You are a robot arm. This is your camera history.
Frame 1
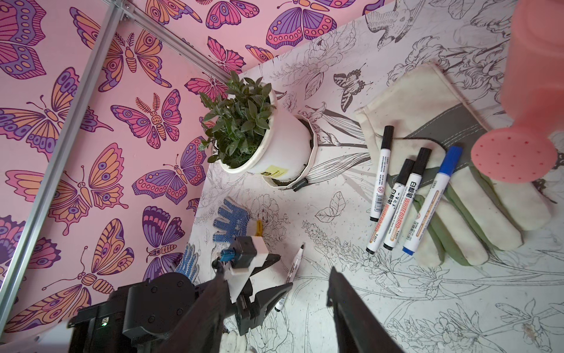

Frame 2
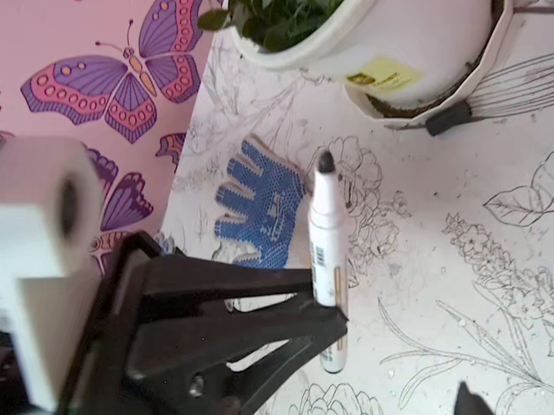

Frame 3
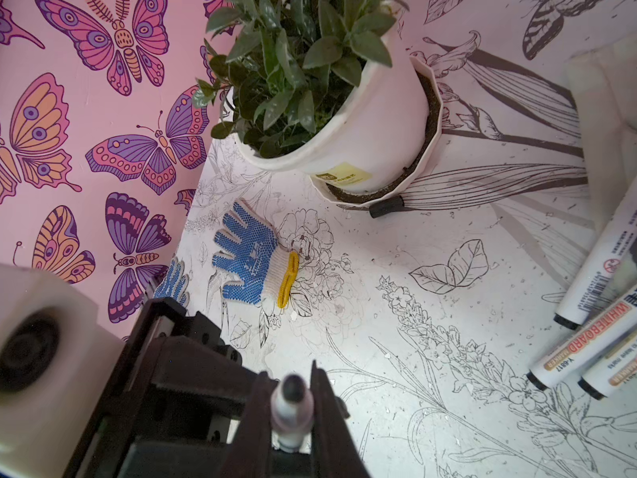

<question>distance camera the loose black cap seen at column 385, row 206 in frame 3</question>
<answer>The camera is separated from the loose black cap seen at column 385, row 206 in frame 3 by 29.4 cm.</answer>
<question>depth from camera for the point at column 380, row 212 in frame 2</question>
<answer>Seen from the camera, the point at column 380, row 212 in frame 2 lies at a depth of 35.0 cm.</answer>
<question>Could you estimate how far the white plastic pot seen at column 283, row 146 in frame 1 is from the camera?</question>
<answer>The depth of the white plastic pot seen at column 283, row 146 in frame 1 is 35.5 cm.</answer>
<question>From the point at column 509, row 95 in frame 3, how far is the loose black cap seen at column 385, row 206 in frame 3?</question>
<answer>The segment joining the point at column 509, row 95 in frame 3 and the loose black cap seen at column 385, row 206 in frame 3 has a length of 13.5 cm.</answer>
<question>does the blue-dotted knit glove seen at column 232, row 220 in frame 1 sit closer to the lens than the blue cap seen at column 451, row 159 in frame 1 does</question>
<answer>no</answer>
